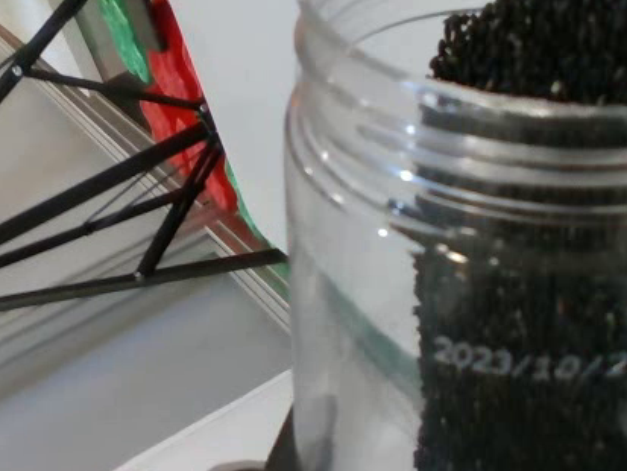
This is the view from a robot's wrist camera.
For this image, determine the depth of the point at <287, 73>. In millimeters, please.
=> The camera sees the point at <287, 73> at a depth of 630 mm.
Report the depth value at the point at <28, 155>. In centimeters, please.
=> In this image, the depth of the point at <28, 155> is roughly 170.7 cm.
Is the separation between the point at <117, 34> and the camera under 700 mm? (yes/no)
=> No.
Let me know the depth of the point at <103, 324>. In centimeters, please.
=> The depth of the point at <103, 324> is 118.4 cm.
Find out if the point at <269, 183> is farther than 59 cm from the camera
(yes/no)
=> Yes.
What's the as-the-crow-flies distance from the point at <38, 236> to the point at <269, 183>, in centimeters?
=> The real-world distance between the point at <38, 236> and the point at <269, 183> is approximately 49.8 cm.
